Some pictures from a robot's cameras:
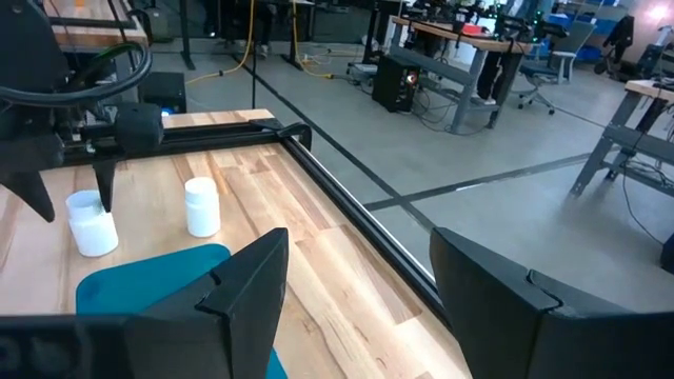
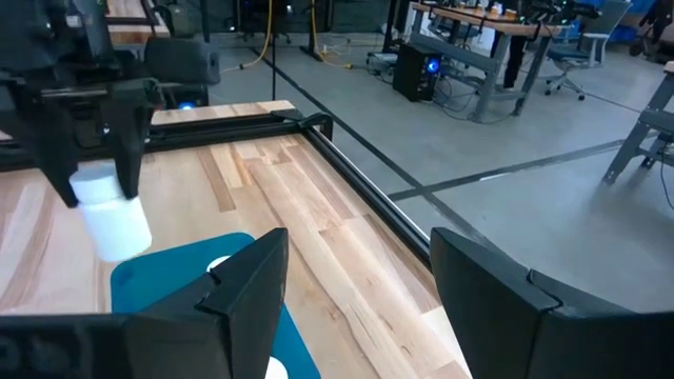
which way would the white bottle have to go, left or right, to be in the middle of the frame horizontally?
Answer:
Right.
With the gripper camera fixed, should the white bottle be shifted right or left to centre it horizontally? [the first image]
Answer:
Right.
